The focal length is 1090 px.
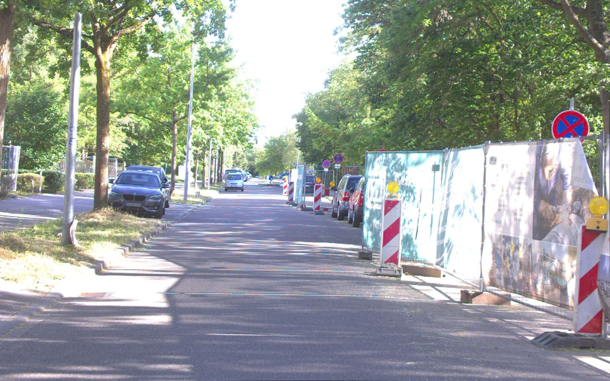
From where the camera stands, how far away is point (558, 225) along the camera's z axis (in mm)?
11287

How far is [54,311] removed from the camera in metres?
11.9

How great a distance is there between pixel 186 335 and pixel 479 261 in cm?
513

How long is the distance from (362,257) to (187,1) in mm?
13314

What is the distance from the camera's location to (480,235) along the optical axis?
14.2 metres

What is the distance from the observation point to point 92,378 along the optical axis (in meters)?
8.15

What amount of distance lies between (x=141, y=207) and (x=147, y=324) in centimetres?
2276

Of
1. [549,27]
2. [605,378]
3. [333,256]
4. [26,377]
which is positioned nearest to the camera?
[26,377]

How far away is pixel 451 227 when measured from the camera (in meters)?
15.8

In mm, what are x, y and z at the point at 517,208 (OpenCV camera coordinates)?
(2492, 251, 12681)

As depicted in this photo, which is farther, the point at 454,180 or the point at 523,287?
the point at 454,180

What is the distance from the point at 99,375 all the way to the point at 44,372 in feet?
1.41

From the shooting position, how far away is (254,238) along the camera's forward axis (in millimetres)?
25339

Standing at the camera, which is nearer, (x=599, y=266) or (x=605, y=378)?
(x=605, y=378)

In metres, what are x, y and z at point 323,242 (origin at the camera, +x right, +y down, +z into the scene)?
(0.46, 1.24, 24.38)

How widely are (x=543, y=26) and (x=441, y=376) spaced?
20504 millimetres

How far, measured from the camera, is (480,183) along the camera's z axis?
47.1 feet

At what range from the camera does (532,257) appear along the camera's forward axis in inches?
481

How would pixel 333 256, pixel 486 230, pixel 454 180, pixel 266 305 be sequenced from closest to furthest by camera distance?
1. pixel 266 305
2. pixel 486 230
3. pixel 454 180
4. pixel 333 256

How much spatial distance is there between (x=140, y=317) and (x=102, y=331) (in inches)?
43.8

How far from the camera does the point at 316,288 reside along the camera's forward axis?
14.7 m

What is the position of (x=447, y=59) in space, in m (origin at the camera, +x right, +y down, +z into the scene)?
(4.42, -3.88, 33.39)

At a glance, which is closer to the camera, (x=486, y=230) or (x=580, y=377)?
(x=580, y=377)
